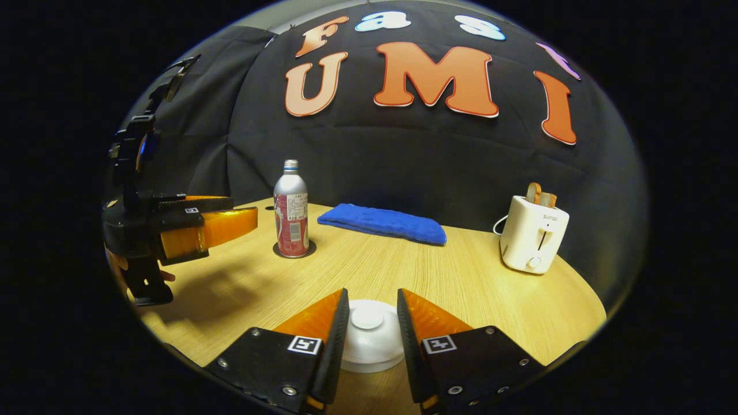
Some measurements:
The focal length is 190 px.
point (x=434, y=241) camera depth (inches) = 17.3
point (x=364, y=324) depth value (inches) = 4.4
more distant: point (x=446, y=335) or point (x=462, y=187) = point (x=462, y=187)
